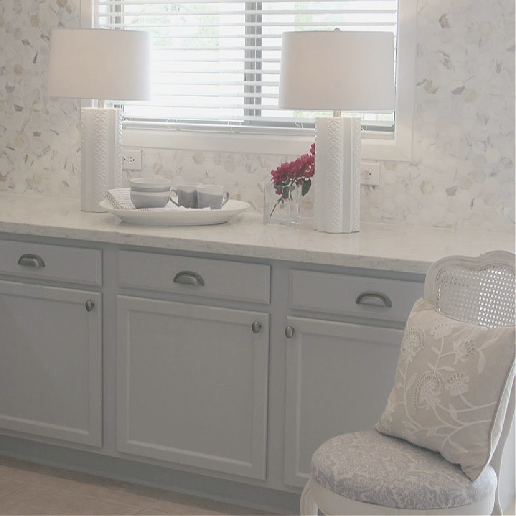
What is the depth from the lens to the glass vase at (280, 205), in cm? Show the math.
Edges: (269, 182), (269, 223)
Physical size across the line of sight ≈ 13.4 cm
Size in the image = 223 − 182 = 41 px
Focal length ≈ 910 px
Distance = focal length × physical size / size in the image = 910 × 13.4 / 41 = 297.4 cm
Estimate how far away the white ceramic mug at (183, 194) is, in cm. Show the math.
Edges: (170, 200), (197, 200)
Physical size across the line of sight ≈ 9.1 cm
Size in the image = 197 − 170 = 27 px
Distance = focal length × physical size / size in the image = 910 × 9.1 / 27 = 306.7 cm
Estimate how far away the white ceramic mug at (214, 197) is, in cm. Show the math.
Edges: (197, 197), (229, 197)
Physical size across the line of sight ≈ 10.5 cm
Size in the image = 229 − 197 = 32 px
Distance = focal length × physical size / size in the image = 910 × 10.5 / 32 = 298.6 cm
